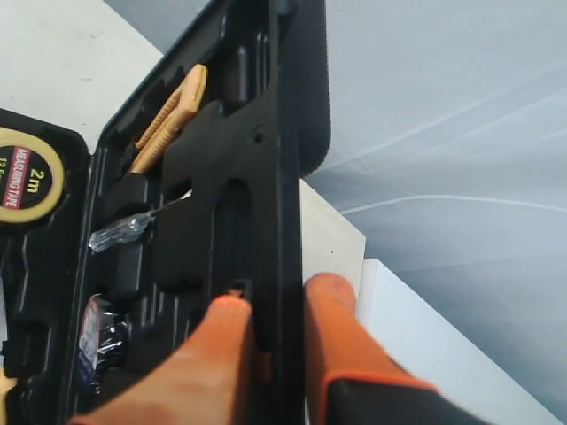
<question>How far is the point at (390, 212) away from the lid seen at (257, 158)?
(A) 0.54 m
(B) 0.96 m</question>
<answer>A</answer>
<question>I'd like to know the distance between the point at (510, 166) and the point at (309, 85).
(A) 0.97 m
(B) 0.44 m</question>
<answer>B</answer>
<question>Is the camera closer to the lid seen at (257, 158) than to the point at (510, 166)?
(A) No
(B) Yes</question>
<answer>B</answer>
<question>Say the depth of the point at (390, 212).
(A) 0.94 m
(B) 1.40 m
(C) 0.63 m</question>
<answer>C</answer>
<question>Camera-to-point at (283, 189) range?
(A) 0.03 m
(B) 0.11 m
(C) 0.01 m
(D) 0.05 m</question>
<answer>B</answer>
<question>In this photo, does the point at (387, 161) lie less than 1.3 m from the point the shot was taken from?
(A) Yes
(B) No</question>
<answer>A</answer>
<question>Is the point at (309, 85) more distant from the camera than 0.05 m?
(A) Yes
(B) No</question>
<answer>A</answer>
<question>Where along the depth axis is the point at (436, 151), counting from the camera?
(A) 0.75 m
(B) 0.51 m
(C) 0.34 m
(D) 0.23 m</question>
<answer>B</answer>
